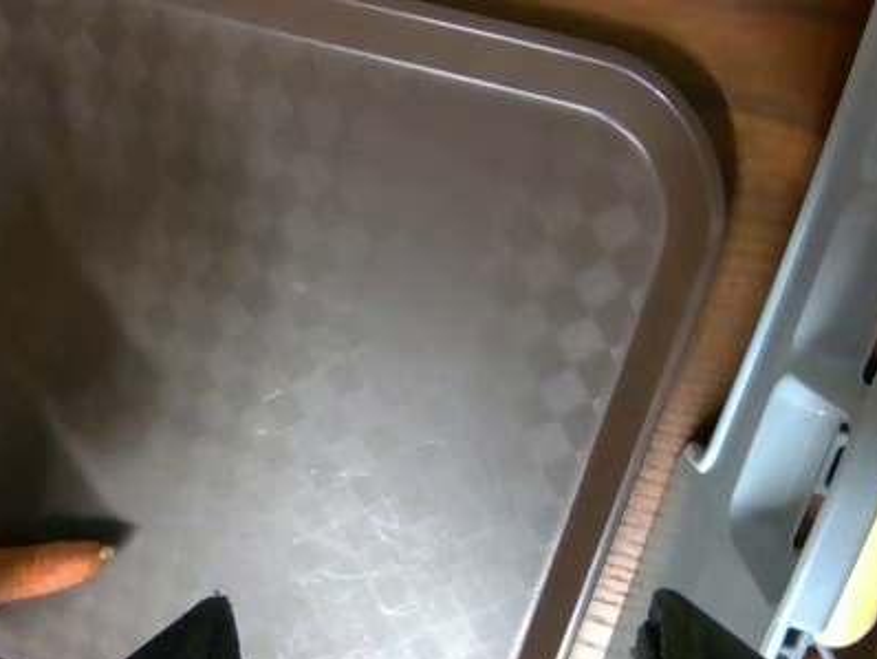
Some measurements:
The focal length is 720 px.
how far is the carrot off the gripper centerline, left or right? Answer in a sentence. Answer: The sideways correction needed to align the end effector with the carrot is 5.8 inches to the left.
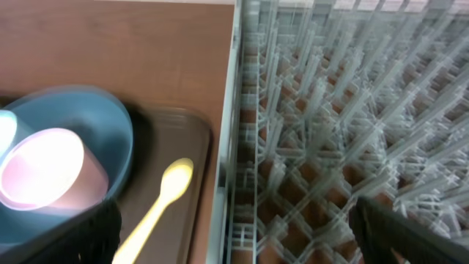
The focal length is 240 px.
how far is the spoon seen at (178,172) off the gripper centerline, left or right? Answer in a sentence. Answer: The sideways correction needed to align the end effector with the spoon seen at (178,172) is 2.8 inches to the left.
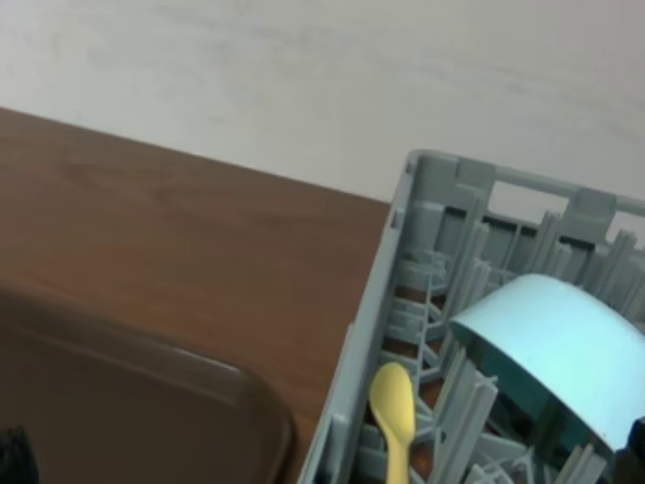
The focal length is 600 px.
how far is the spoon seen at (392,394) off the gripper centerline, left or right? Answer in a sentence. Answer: The sideways correction needed to align the end effector with the spoon seen at (392,394) is 1.6 inches to the right.
